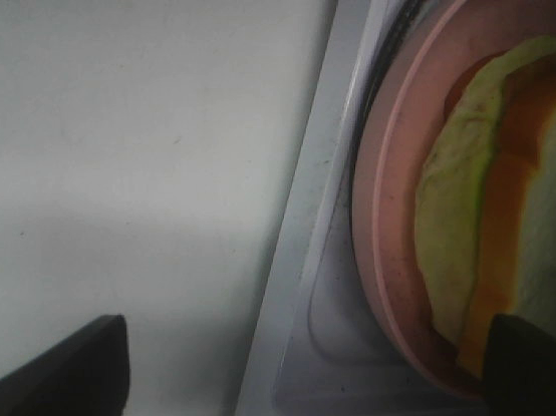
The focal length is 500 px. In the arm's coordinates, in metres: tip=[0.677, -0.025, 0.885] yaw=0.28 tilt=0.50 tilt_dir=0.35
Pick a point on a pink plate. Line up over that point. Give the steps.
Pink plate: at (462, 32)
Going straight down, the gripper lands at: (161, 203)
Error right in the image ≈ 0.122 m
Error up in the image ≈ 0.075 m
Image right, in the arm's axes = (cos(yaw), sin(yaw)) = (cos(0.28), sin(0.28)) = (0.961, 0.276)
Image up, in the arm's axes = (-sin(yaw), cos(yaw)) = (-0.276, 0.961)
Move = error right · image right + error up · image up = 0.122 · (0.961, 0.276) + 0.075 · (-0.276, 0.961) = (0.097, 0.106) m
Target = tip + move = (0.677, -0.025) + (0.097, 0.106) = (0.774, 0.081) m
Distance to move = √(0.097² + 0.106²) = 0.144 m
Lined up before moving (within 0.02 m)? 0.144 ≥ 0.02, so no
